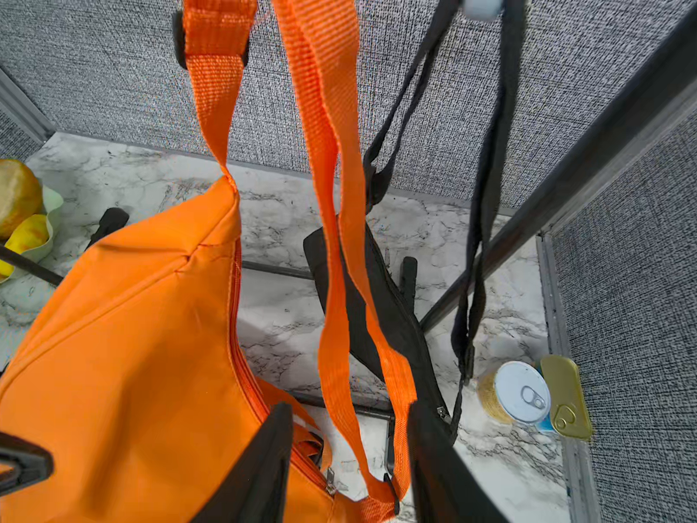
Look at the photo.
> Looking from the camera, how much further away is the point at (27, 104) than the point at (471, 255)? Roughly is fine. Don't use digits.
twenty inches
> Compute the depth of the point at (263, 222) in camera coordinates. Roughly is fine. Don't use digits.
twenty-four inches
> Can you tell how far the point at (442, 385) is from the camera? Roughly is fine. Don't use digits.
eighteen inches
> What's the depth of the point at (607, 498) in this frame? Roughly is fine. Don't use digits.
seventeen inches
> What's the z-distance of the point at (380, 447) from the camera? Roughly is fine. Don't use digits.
seventeen inches
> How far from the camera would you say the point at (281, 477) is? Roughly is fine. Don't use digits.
three inches
